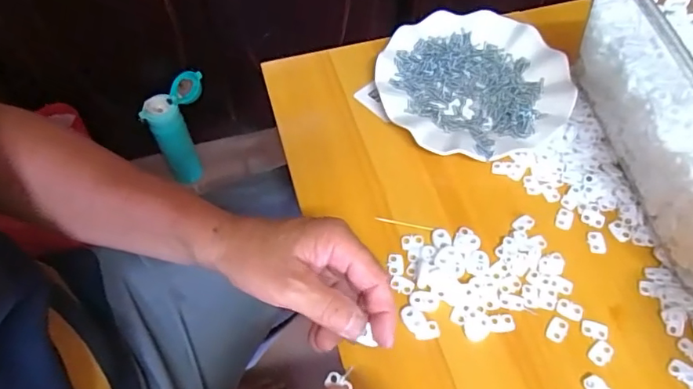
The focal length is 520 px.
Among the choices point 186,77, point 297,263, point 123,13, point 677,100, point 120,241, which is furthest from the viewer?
point 186,77

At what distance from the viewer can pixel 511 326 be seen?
402 mm

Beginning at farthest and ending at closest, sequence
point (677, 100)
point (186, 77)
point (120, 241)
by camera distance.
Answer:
point (186, 77) > point (677, 100) > point (120, 241)

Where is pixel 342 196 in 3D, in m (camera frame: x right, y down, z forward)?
(-0.004, 0.002, 0.462)

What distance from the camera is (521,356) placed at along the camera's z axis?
0.391 meters

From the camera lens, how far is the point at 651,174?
0.435 meters

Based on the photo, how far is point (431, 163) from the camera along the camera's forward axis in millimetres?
488

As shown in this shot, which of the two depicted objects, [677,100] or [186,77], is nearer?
[677,100]

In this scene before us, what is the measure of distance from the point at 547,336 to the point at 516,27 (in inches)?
12.51

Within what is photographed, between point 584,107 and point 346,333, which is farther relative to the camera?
point 584,107

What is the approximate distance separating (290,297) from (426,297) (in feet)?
0.426

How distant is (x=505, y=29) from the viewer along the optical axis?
0.548 metres

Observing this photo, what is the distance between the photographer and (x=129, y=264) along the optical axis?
49.0 centimetres

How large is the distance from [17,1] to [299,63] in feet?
1.483

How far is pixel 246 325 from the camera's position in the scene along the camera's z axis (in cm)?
52.3

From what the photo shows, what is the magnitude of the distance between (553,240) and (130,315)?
384 mm

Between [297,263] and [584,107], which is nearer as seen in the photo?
[297,263]

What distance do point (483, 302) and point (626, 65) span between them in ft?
0.749

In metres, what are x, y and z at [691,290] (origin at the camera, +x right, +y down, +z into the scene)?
(0.261, 0.073, 0.407)

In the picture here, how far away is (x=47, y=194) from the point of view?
1.203 ft

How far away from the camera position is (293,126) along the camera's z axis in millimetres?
502

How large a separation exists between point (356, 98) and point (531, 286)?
24.4cm

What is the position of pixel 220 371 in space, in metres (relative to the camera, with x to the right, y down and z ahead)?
(-0.126, 0.177, 0.506)
